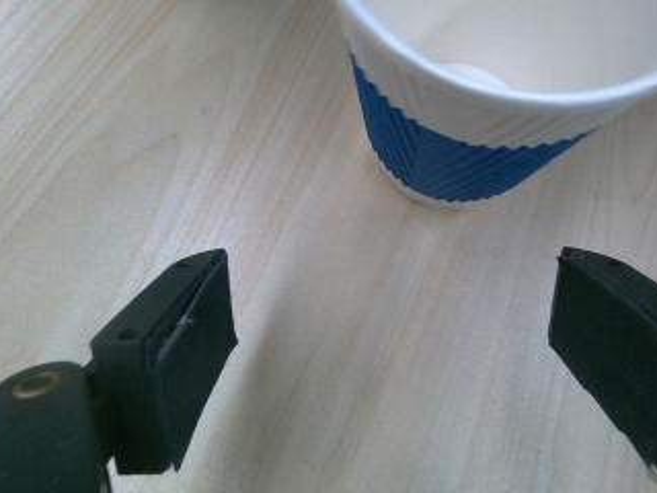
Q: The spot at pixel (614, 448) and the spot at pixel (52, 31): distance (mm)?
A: about 242 millimetres
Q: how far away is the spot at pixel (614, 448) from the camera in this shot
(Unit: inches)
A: about 5.5 inches
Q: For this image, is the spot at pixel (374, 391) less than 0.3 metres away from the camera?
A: yes
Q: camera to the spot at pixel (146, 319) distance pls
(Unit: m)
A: about 0.072 metres
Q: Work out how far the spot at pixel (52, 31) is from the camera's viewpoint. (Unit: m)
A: about 0.165 metres
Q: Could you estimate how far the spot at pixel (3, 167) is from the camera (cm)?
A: about 14.8 centimetres
